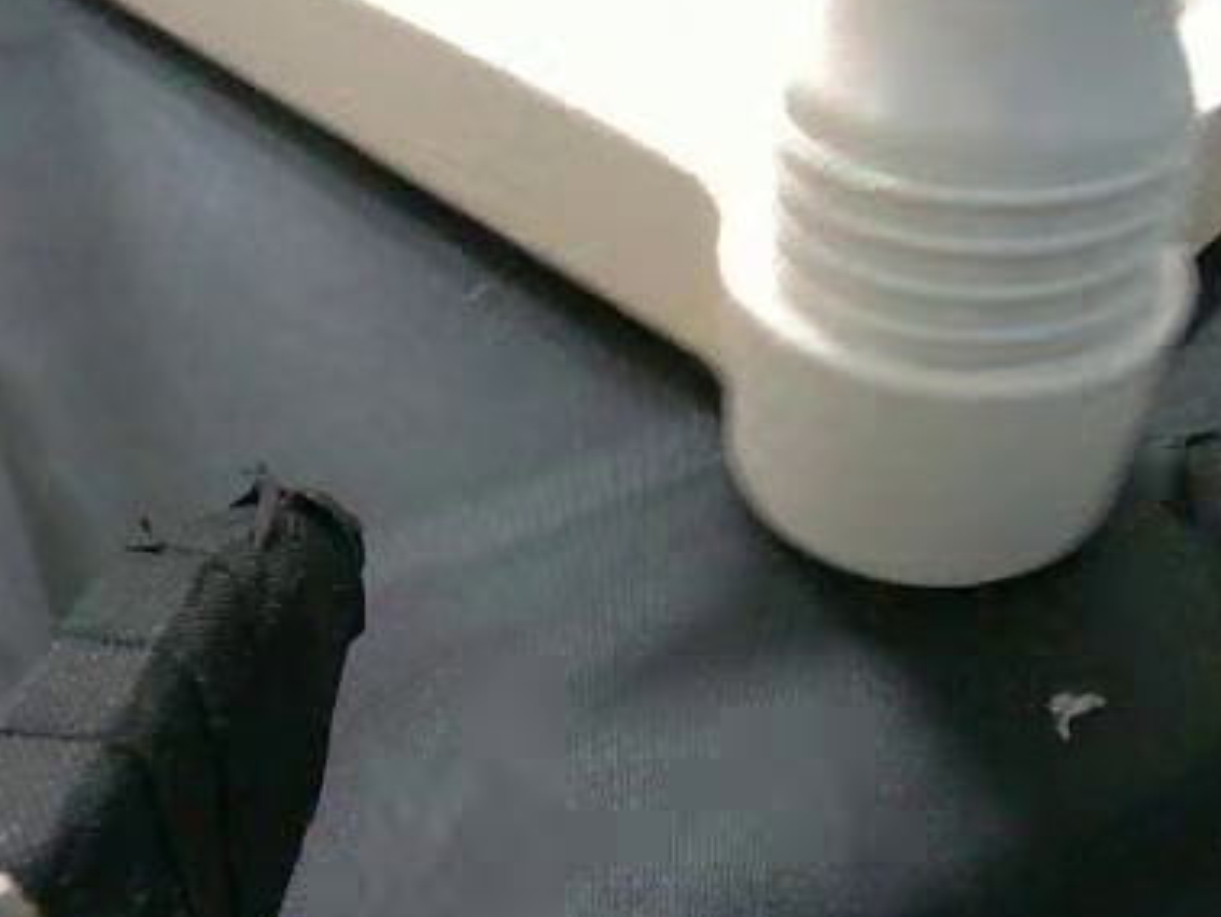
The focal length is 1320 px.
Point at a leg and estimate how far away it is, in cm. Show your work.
Location: (993, 224)
Opposite edges: (815, 61), (1192, 121)
Size in the image = √((1192 − 815)² + (121 − 61)²) = 382 px
Real size ≈ 3.7 cm
Depth = focal length × real size ÷ size in the image = 1320 × 3.7 ÷ 382 = 12.8 cm
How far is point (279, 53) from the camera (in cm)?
24.7
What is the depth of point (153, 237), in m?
0.222
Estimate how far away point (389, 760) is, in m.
0.144
